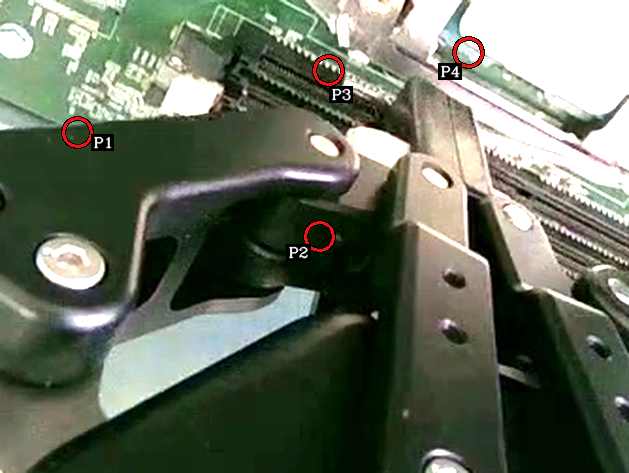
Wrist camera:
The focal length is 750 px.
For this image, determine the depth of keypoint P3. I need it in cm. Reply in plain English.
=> Its depth is about 16cm.
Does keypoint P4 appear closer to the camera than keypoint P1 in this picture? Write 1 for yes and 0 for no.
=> 0
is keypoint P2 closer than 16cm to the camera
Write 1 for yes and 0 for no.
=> 1
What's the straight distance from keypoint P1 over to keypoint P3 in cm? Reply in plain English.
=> ~8cm
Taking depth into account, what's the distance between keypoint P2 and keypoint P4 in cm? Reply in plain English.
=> It's about 6cm.
